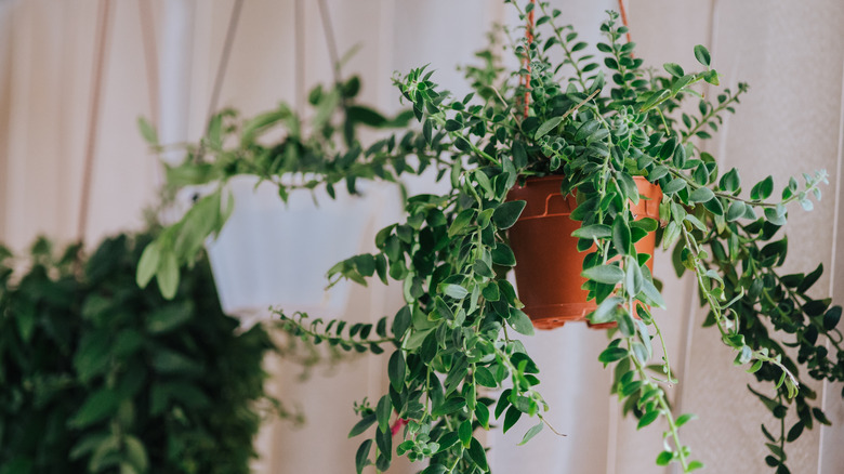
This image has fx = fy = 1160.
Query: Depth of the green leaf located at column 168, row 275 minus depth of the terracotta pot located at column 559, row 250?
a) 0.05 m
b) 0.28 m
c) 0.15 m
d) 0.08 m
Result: b
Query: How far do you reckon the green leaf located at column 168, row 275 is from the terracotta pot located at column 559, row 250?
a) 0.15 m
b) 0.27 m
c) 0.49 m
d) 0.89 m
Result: c
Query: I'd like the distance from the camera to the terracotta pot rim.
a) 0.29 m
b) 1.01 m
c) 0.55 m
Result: b
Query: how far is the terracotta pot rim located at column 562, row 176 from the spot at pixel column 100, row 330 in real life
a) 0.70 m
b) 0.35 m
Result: a
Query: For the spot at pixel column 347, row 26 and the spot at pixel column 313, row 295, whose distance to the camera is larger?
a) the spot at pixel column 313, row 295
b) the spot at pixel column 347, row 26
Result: b
